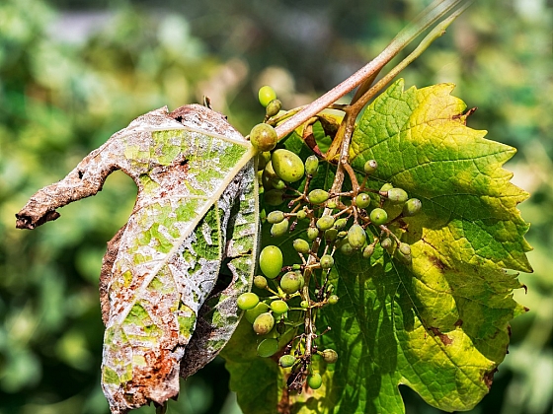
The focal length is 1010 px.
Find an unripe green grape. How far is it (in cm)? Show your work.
Pixel: (287, 165)
Edges: (274, 152), (300, 178)
Span in pixels = sqrt((300 - 274)^2 + (178 - 152)^2) = 37 px
True span ≈ 1.4 cm
Depth = focal length * true span / span in pixels = 1010 * 1.4 / 37 = 38.2 cm
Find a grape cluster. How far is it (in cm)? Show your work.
Pixel: (312, 246)
Edges: (274, 93), (291, 388)
Span in pixels = sqrt((291 - 274)^2 + (388 - 93)^2) = 295 px
True span ≈ 11.3 cm
Depth = focal length * true span / span in pixels = 1010 * 11.3 / 295 = 38.7 cm
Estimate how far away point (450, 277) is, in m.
0.400
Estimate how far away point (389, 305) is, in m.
0.412
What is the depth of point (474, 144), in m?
0.378
